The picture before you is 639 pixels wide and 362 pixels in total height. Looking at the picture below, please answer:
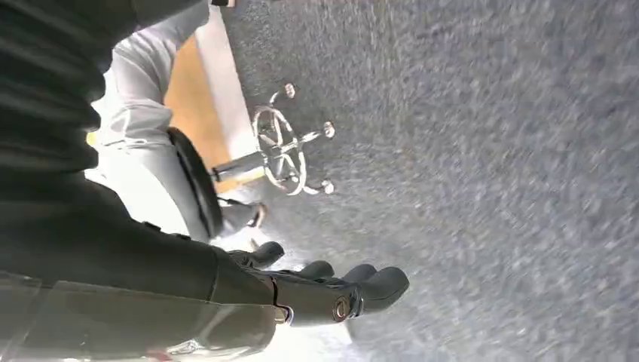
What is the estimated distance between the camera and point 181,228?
765 millimetres

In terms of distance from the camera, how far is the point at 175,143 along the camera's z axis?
0.761 m

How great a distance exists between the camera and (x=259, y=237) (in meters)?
1.773
